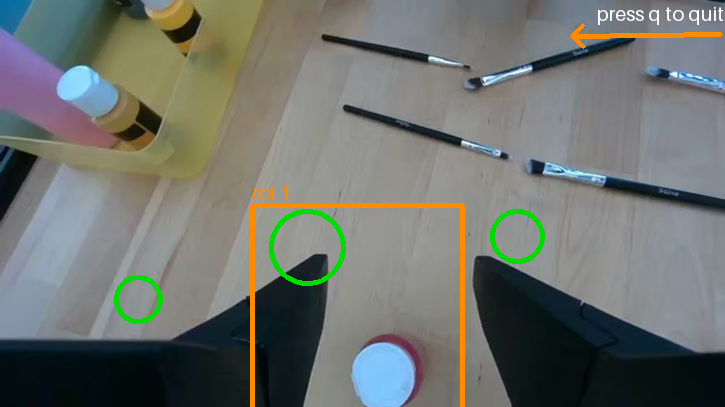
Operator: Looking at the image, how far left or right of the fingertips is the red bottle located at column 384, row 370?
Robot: Seen from the wrist camera, the red bottle located at column 384, row 370 is offset from the fingertips by 2 millimetres to the left.
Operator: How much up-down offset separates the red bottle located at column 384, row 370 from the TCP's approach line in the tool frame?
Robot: The end-effector-frame vertical offset from the gripper line to the red bottle located at column 384, row 370 comes out to 63 millimetres down.
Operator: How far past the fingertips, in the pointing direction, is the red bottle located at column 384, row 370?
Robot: Ignoring sideways offset, the red bottle located at column 384, row 370 is ahead of the fingertips along the approach axis by 26 millimetres.
